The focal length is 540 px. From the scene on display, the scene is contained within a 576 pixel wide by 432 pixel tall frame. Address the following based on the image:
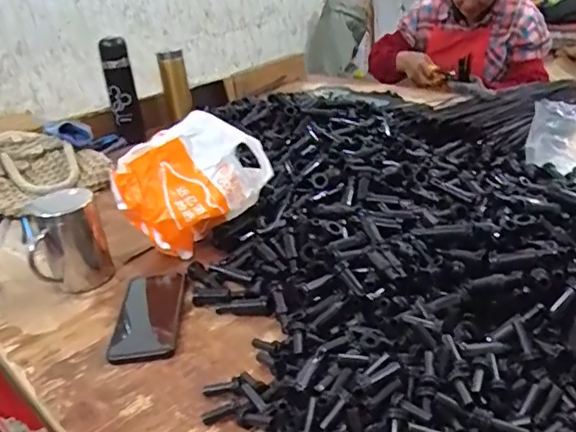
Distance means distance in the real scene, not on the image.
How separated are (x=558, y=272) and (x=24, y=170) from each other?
0.90 metres

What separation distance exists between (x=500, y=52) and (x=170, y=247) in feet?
3.79

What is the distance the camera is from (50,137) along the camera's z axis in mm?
1048

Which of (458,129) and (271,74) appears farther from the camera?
(271,74)

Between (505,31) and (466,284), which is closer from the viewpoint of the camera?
(466,284)

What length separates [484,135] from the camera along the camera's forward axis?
940 millimetres

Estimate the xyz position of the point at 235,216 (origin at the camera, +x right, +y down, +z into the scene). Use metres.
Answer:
(-0.074, 0.001, 0.764)

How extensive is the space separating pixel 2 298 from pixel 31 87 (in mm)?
1808

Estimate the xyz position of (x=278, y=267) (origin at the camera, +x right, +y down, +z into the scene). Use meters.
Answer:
(-0.012, 0.063, 0.669)

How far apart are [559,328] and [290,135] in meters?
0.57

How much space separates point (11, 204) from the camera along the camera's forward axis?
0.90 metres

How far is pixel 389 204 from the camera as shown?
2.432ft

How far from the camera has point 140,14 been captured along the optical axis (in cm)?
266.0

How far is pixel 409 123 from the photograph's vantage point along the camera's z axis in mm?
1017

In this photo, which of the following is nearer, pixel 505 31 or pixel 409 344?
pixel 409 344

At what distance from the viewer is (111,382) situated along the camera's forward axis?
56.2 centimetres

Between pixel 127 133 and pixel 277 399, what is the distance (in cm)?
90.7

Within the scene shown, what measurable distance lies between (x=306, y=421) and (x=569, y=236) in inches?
13.03

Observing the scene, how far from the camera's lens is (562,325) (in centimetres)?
52.5

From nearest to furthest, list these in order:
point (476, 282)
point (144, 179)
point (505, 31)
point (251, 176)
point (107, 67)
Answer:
point (476, 282), point (144, 179), point (251, 176), point (107, 67), point (505, 31)

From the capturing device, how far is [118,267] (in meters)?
0.77

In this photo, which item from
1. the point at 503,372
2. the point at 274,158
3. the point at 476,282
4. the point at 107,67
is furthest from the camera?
the point at 107,67

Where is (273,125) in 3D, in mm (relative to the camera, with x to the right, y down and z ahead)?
(-29, -178, 1072)
